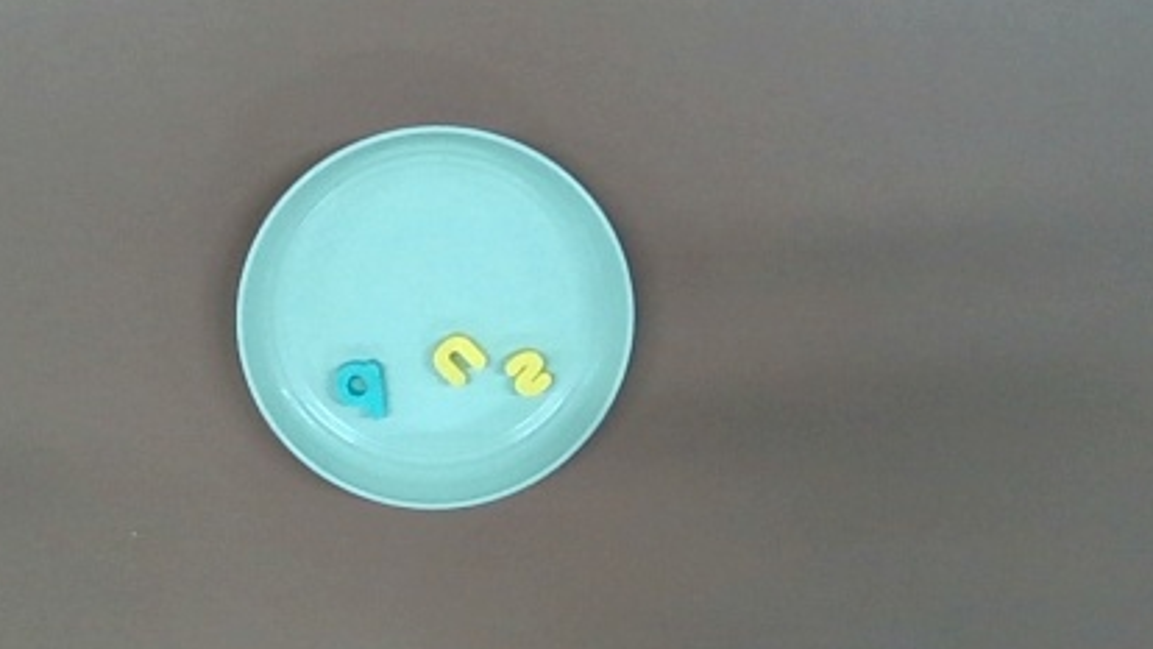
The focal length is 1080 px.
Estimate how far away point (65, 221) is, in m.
0.544
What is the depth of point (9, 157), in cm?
53.4
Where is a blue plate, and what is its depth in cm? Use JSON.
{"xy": [430, 235], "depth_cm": 54.9}
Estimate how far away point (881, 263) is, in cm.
56.4
